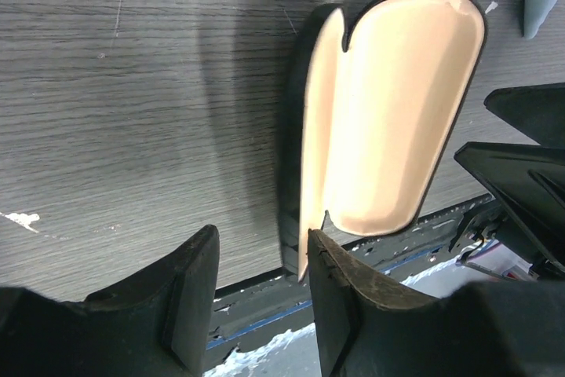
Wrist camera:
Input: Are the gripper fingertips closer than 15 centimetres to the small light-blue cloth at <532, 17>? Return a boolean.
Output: false
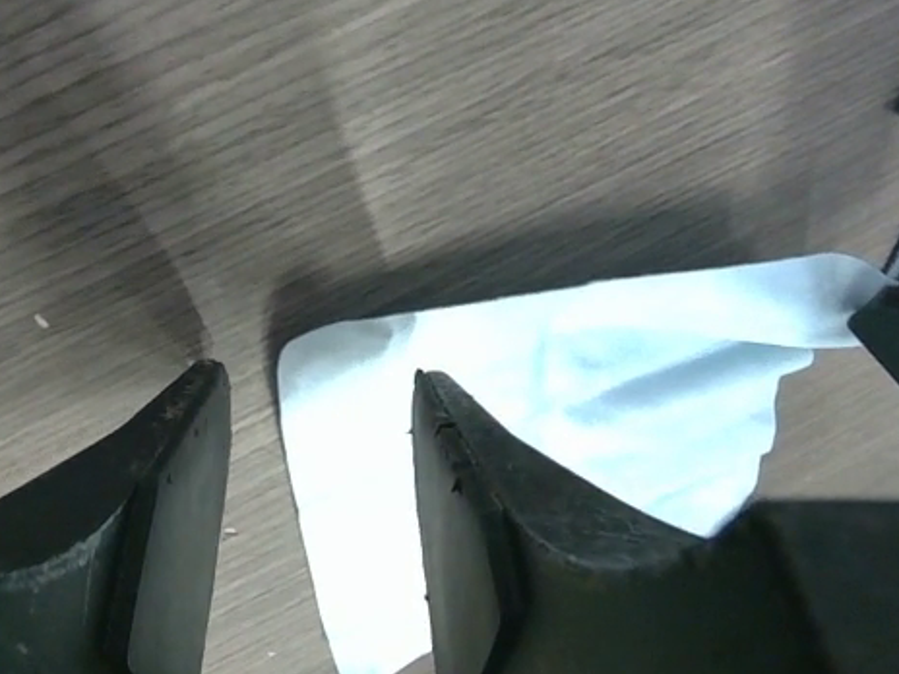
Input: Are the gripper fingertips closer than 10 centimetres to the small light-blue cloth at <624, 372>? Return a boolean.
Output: true
